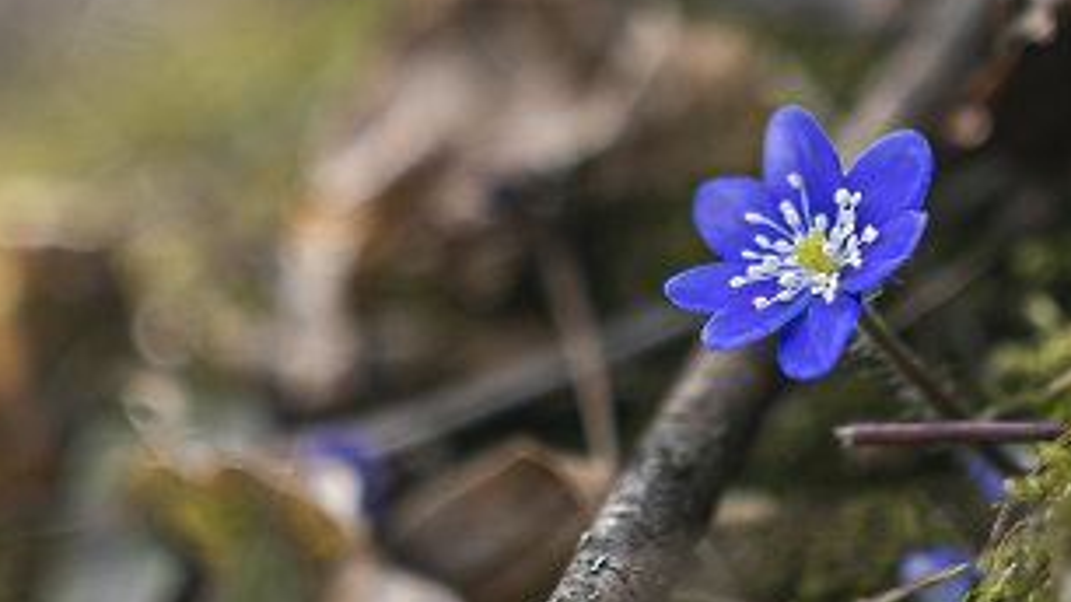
distance from the blue flower located at <803, 239> to the brown fallen leaf located at <498, 523> is roughly 0.049m
The nearer to the camera, of the flower stem located at <925, 383> and the twig located at <579, 341>, is the flower stem.
The physical length of the bare stick located at <950, 432> comes to roughly 0.020m.
Edge to edge, the flower stem located at <925, 383> spans 0.002m.
